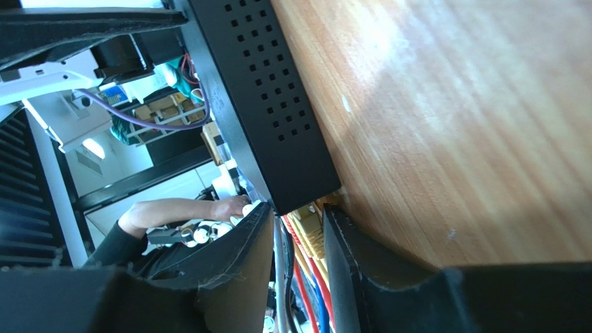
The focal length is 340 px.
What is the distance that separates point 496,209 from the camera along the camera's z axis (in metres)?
0.053

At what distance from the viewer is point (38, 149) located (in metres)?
3.795

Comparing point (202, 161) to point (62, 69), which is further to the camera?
point (202, 161)

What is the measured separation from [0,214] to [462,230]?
4.028m

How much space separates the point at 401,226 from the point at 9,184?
419.4 cm

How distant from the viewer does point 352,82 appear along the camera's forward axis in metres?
0.081

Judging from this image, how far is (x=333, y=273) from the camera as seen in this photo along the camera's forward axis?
0.114 m

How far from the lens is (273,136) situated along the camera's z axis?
11.7 cm

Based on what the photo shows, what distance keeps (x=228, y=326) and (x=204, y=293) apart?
0.019 meters

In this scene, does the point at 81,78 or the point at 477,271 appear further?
the point at 81,78

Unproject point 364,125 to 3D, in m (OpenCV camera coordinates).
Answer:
(0.017, -0.010, 0.085)

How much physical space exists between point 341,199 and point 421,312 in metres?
0.095

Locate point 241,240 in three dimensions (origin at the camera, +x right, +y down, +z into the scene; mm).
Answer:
(-16, 21, 98)

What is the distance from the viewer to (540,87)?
0.038 metres

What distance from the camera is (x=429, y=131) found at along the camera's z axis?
0.061 metres

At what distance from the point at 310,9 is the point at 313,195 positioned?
63 millimetres

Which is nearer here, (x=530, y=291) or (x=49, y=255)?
(x=530, y=291)

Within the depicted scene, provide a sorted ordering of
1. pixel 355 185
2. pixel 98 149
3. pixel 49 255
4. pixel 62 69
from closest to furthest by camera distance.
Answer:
pixel 355 185 → pixel 62 69 → pixel 49 255 → pixel 98 149

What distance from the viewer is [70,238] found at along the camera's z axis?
147.63 inches

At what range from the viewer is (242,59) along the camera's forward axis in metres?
0.112

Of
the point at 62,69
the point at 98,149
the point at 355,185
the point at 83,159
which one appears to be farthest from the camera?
the point at 98,149

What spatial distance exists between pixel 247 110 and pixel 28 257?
13.326 ft

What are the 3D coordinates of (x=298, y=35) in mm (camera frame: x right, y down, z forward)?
(1, -40, 103)
